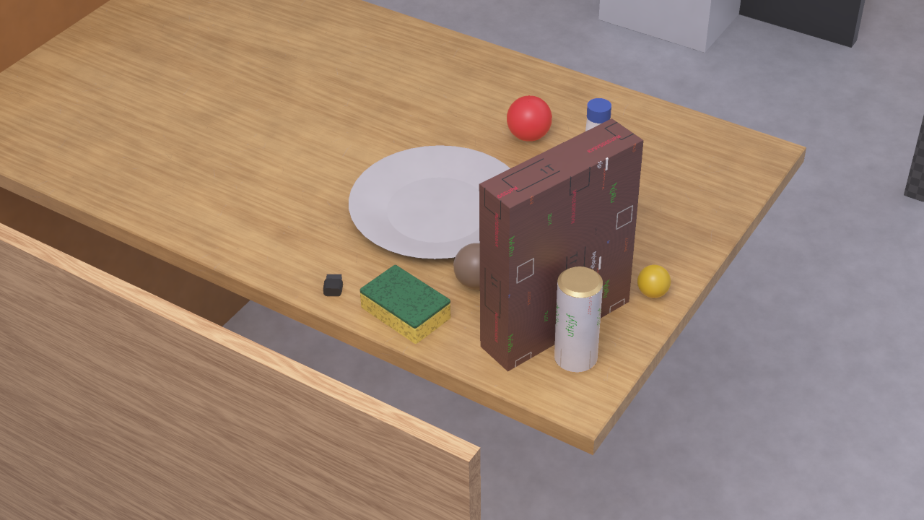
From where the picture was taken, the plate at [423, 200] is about 2.0 meters away.
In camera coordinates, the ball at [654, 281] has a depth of 1.8 meters.
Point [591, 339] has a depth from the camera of 1.7 meters.
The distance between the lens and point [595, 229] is 1.7 meters.
